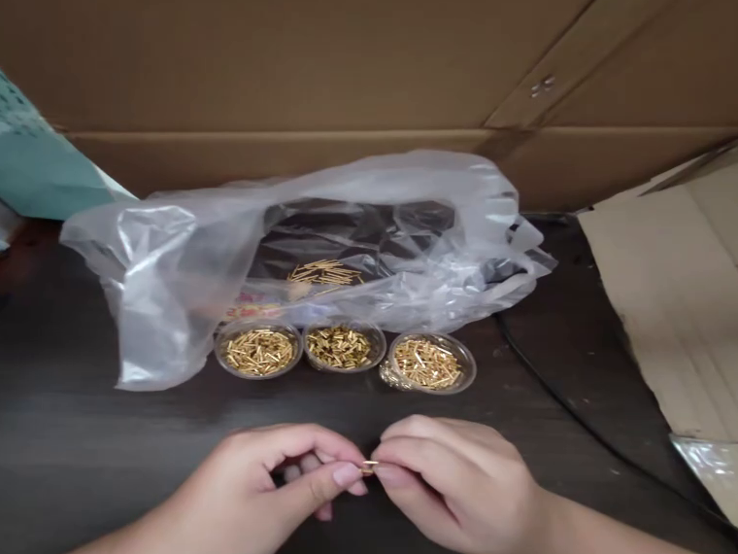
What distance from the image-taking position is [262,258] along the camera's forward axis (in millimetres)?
333

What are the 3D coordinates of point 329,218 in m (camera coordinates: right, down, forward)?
(-0.048, -0.089, 0.374)

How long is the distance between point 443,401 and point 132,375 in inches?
10.24

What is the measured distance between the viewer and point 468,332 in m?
0.358

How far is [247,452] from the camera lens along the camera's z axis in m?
0.154

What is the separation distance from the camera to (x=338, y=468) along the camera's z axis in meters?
0.168

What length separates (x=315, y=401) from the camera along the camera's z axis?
0.840ft

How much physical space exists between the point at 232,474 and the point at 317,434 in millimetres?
54

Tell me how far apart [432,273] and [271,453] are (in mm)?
257

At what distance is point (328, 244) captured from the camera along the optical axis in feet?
1.202

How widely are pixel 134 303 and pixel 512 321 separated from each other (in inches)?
14.68

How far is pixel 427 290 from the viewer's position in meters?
0.320

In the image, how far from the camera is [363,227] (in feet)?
1.274

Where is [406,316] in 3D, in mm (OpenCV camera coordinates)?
(32, 49, 305)

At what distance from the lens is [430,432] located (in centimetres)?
17.7

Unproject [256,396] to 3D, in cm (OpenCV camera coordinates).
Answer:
(-9.5, 13.7, 24.4)
